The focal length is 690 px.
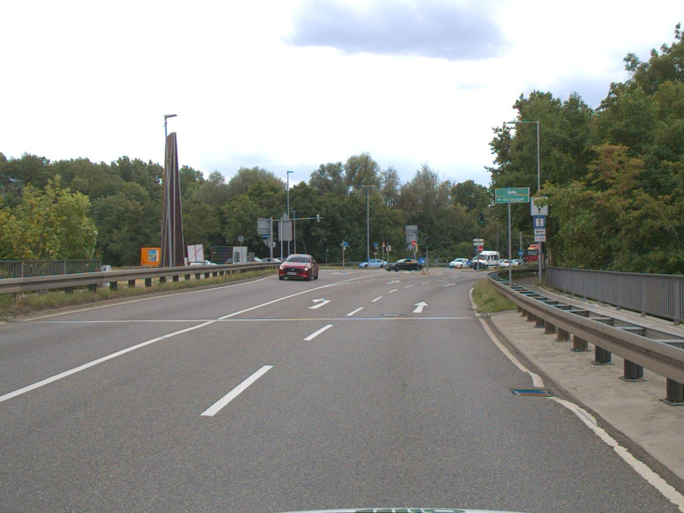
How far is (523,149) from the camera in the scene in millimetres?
43639

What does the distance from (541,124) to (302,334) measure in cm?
3065

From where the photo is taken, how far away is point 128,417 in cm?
637

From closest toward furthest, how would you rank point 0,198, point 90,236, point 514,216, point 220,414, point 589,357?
point 220,414, point 589,357, point 90,236, point 0,198, point 514,216

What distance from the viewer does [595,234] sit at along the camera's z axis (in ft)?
113

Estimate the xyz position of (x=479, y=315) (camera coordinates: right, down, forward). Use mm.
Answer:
(3750, 1543, 18671)

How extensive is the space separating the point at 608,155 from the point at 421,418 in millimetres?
26241

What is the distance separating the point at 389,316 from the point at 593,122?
2733cm

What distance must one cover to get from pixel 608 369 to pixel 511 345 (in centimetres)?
341

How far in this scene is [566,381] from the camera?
8.32m

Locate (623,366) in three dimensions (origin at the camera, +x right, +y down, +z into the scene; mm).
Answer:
(3707, 1384, 8936)

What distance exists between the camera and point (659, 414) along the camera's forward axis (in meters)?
6.28

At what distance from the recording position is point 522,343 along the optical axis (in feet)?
39.3

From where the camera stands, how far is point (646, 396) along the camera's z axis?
277 inches

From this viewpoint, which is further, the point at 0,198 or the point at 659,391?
the point at 0,198

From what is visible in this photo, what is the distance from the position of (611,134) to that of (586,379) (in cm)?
2678

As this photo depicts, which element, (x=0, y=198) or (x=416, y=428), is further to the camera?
(x=0, y=198)

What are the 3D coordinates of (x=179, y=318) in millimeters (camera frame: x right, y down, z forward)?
(-3701, 1348, 15935)

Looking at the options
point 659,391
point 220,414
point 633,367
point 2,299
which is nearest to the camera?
point 220,414

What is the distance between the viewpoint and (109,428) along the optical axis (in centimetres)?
606

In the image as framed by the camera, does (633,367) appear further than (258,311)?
No

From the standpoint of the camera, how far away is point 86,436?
227 inches

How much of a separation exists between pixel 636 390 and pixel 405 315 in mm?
10986
